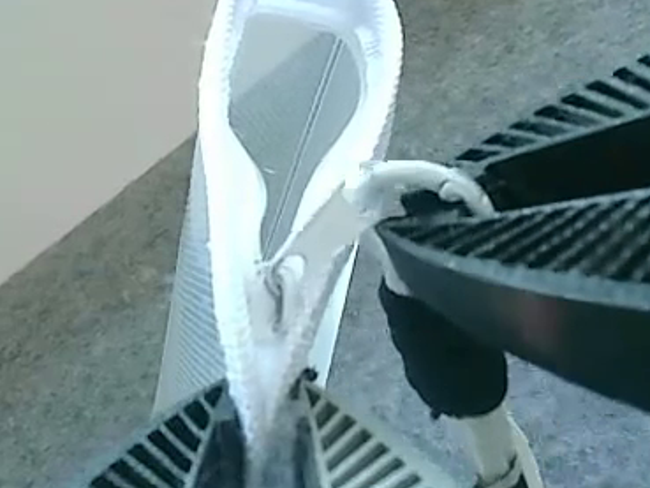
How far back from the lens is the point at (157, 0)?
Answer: 18.2 in.
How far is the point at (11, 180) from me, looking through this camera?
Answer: 17.5 in.
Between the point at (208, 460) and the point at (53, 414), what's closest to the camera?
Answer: The point at (208, 460).
